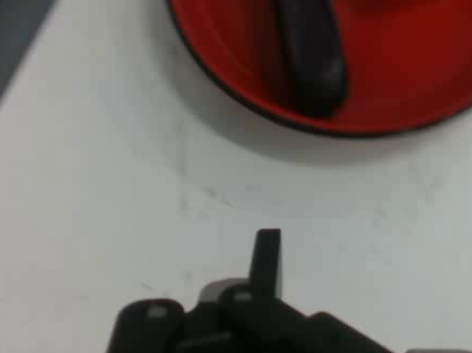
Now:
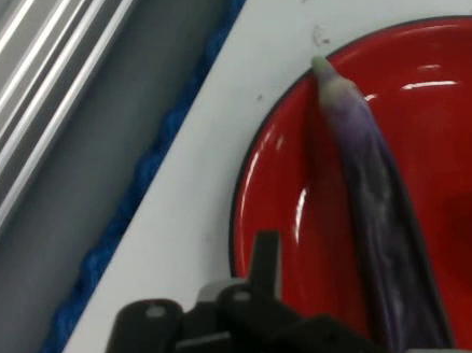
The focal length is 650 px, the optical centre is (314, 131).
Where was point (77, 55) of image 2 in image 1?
out of view
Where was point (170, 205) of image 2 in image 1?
out of view
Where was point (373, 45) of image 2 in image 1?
out of view
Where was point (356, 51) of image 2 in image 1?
out of view
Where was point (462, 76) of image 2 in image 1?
out of view
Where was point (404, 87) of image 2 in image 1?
out of view
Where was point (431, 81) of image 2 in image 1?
out of view
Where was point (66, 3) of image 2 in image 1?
out of view
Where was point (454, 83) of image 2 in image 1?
out of view
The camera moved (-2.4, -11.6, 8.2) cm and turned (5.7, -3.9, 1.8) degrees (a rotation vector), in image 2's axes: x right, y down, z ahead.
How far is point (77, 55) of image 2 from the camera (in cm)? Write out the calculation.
In image 1: out of view, so can't triangulate
Depth by eye ≈ 40.2 cm
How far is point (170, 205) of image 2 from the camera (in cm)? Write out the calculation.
In image 1: out of view, so can't triangulate
Depth by eye ≈ 38.2 cm
